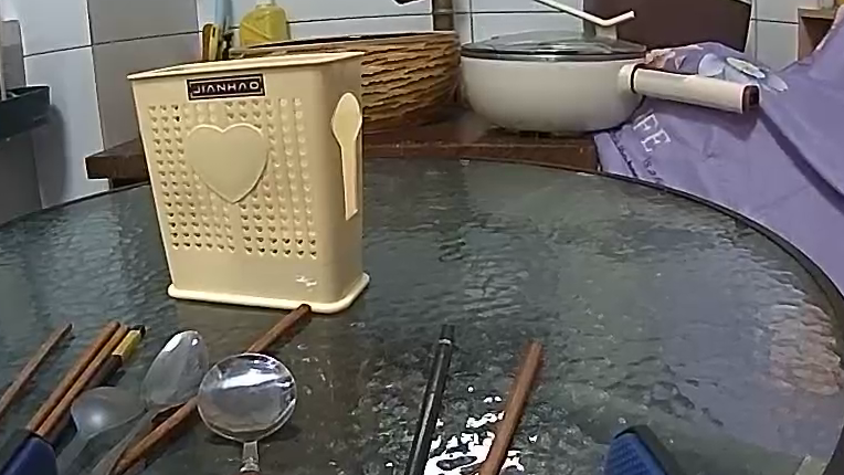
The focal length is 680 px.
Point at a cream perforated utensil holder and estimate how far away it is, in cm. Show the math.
Location: (257, 187)
Opposite edges: (243, 62), (253, 305)
Apparent size = sqrt((253 - 243)**2 + (305 - 62)**2) = 243 px
Actual size ~ 15.7 cm
Depth = focal length * actual size / apparent size = 680 * 15.7 / 243 = 43.9 cm
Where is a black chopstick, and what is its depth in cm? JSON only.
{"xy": [441, 351], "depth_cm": 36.0}
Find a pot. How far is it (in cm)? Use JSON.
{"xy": [551, 82], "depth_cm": 85.9}
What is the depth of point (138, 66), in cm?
122.3
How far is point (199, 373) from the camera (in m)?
0.336
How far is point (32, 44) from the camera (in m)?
1.113
